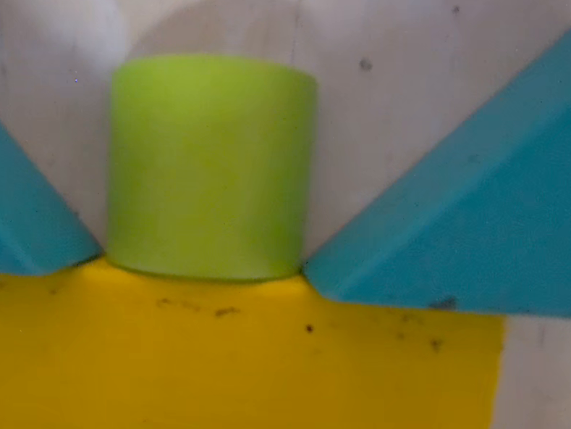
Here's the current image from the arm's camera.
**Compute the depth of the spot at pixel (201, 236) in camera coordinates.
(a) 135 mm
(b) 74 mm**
b

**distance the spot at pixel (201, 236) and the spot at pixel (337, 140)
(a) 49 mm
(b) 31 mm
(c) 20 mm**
b

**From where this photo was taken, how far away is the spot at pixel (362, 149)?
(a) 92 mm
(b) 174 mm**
a

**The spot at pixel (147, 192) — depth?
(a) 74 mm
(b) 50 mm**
a

